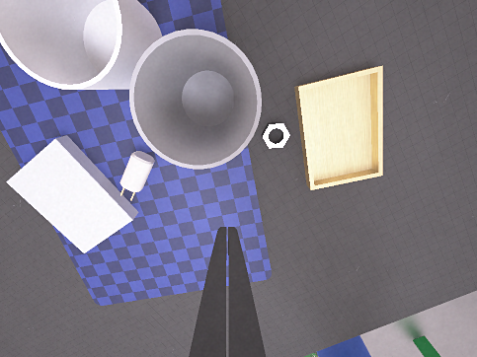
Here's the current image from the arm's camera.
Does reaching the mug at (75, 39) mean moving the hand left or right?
left

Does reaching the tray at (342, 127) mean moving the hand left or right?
right

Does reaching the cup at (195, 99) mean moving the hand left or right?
left

